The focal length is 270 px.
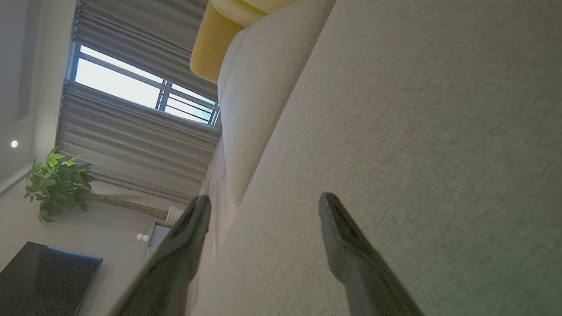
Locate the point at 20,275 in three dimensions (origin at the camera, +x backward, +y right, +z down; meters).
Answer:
(-2.046, -2.285, 1.028)

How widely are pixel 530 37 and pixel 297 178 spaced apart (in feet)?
0.623

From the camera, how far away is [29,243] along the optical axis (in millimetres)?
2344

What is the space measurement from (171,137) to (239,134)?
11.125 ft

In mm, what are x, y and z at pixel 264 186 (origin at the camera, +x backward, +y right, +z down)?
(-354, -22, 38)

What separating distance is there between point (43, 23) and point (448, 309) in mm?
4203

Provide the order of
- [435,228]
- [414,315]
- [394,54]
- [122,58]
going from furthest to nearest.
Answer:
[122,58]
[394,54]
[435,228]
[414,315]

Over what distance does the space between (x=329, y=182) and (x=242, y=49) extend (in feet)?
4.200

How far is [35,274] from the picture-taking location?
2118 mm

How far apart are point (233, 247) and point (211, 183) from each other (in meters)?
2.923

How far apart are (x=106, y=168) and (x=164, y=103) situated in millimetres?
1300

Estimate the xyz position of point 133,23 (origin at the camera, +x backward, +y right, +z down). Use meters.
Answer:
(-3.190, -1.763, -1.619)

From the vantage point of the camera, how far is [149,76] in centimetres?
356.5

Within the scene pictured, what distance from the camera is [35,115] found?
10.598 ft

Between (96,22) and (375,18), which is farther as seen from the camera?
(96,22)

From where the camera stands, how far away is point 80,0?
3.002 metres

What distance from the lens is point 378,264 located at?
7.1 cm

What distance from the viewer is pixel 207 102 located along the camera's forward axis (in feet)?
12.459

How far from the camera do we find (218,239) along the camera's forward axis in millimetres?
2036

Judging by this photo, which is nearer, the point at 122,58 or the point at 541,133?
the point at 541,133

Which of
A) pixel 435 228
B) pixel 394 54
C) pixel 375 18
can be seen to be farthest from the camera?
pixel 375 18

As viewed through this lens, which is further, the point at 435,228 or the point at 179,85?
the point at 179,85

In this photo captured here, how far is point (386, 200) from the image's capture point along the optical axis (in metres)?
0.169
